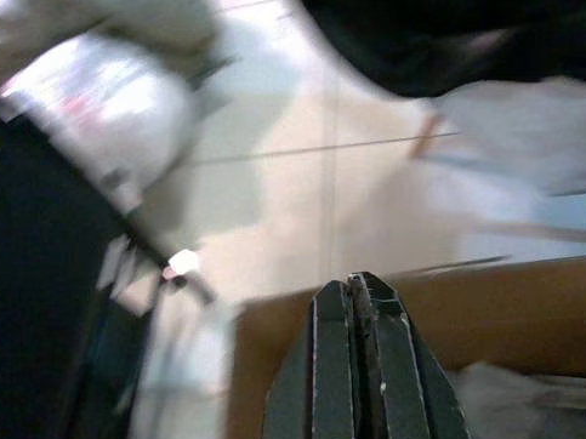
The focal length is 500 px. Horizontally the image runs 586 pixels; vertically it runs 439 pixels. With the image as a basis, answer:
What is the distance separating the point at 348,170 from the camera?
3.275 feet

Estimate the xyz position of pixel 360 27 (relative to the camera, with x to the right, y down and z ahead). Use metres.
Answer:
(0.073, -0.206, 0.539)

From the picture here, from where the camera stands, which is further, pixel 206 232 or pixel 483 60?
pixel 206 232

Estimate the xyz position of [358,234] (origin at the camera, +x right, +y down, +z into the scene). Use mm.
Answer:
(122, 27, 922)

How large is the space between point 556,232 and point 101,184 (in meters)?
0.712

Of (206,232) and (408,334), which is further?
(206,232)

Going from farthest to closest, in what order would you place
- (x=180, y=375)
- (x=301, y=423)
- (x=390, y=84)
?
(x=180, y=375), (x=390, y=84), (x=301, y=423)

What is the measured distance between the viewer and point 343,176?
995mm

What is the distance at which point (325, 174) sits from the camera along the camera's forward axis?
1010 millimetres

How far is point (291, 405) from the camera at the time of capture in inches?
2.85

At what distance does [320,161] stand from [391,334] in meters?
0.961

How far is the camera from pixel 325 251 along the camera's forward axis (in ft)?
3.034

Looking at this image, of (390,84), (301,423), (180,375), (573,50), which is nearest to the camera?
(301,423)

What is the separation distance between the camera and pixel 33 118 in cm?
55.8

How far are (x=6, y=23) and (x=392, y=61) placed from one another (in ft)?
2.761

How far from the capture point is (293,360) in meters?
0.081

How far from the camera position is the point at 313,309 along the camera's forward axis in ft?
0.290

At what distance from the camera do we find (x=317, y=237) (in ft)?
3.096

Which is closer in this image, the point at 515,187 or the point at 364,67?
the point at 364,67

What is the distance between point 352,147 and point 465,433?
97.9 cm

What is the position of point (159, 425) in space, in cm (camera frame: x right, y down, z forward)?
(-22.4, 34.5, 83.2)

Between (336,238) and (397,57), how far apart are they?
0.451 m
